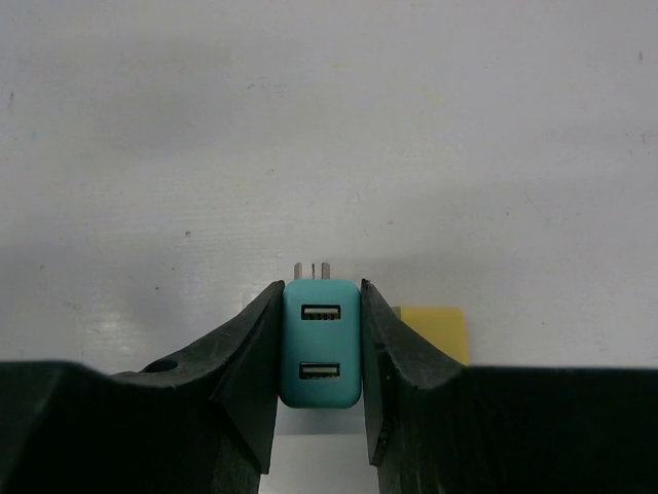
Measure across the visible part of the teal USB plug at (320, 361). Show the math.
True size ≈ 4.1 cm
Endpoints: (320, 279), (320, 407)
Apparent size = 407 − 279 = 128 px
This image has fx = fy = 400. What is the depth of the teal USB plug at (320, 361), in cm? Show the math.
Depth = focal length × true size ÷ apparent size = 400 × 4.1 ÷ 128 = 12.8 cm
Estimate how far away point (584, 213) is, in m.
0.235
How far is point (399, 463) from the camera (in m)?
0.066
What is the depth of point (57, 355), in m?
0.209
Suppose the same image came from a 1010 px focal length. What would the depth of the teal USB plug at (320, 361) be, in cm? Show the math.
Depth = focal length × true size ÷ apparent size = 1010 × 4.1 ÷ 128 = 32.4 cm
